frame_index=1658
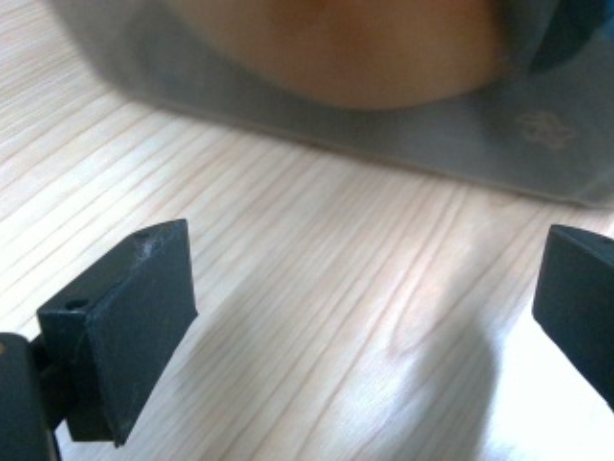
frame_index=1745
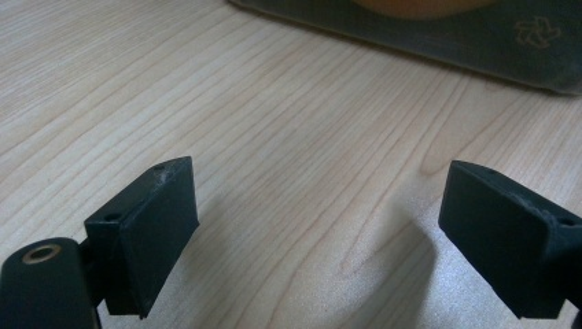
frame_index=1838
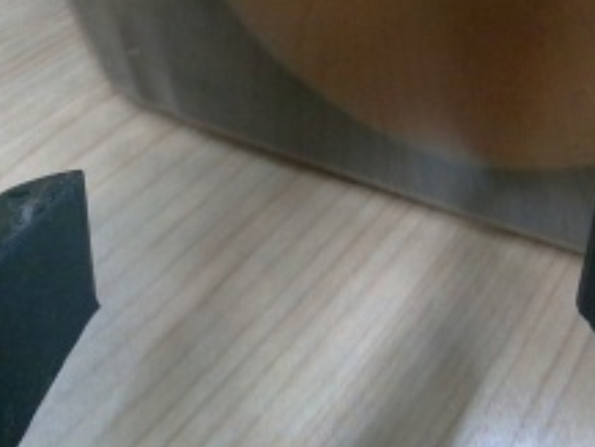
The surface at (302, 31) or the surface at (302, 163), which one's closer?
The surface at (302, 31)
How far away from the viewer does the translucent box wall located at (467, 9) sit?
9.4 cm
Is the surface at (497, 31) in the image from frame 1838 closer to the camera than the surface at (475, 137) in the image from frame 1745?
Yes
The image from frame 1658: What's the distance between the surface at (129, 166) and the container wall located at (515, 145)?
11.6 cm
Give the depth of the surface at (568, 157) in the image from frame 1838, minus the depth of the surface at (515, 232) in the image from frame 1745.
3.4 cm
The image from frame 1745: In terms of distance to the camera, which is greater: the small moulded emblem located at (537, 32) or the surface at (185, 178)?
The small moulded emblem located at (537, 32)
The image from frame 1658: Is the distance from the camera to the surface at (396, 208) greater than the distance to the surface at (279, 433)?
Yes
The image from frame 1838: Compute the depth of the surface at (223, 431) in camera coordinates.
11.6 cm
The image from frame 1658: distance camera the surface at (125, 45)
12.3 cm
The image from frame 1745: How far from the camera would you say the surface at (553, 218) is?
6.1 cm
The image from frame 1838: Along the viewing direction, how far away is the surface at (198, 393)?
11.8 cm
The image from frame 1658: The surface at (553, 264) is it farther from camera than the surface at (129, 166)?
No
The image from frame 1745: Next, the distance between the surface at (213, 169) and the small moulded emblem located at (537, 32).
13.8 cm
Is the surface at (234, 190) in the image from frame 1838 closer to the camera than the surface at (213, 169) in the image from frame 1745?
No
